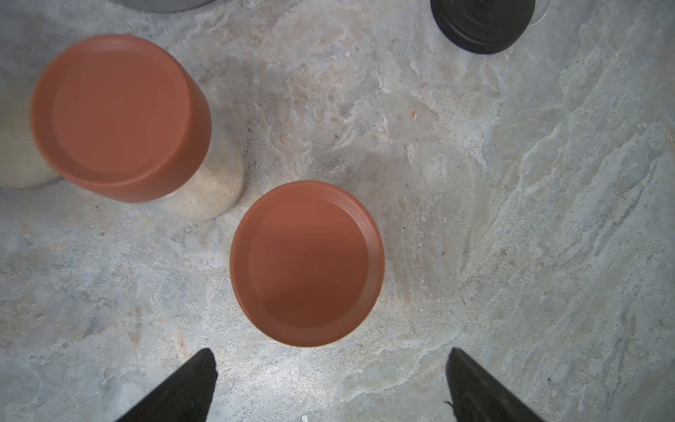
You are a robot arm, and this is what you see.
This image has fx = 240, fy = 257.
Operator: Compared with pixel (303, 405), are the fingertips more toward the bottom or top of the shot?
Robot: top
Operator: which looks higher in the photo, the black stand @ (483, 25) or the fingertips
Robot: the black stand @ (483, 25)
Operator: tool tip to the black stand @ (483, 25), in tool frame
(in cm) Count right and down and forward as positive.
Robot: [16.8, -15.3, 25.9]
